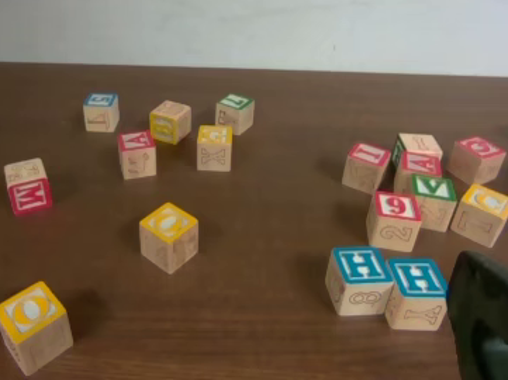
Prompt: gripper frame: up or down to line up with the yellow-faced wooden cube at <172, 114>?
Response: down

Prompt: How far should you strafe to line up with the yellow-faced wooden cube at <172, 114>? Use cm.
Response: left 2.4 cm

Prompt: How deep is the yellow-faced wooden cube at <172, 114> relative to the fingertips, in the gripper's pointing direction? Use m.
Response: around 0.342 m

